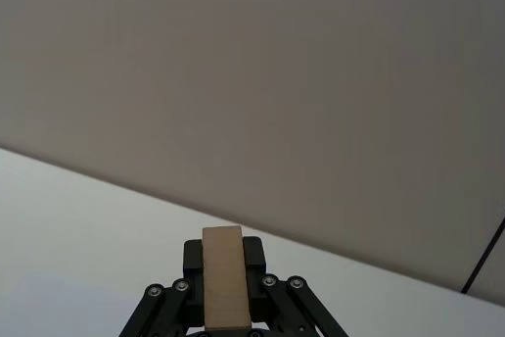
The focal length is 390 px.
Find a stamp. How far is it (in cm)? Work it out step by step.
Pixel: (225, 289)
Edge pixels: (204, 279), (246, 277)
Size in the image = √((246 - 204)² + (279 - 277)²) = 42 px
Real size ≈ 1.6 cm
Distance = focal length · real size / size in the image = 390 · 1.6 / 42 = 14.9 cm
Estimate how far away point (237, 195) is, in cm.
43.6
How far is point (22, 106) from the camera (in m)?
0.486
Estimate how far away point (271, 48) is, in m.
0.369
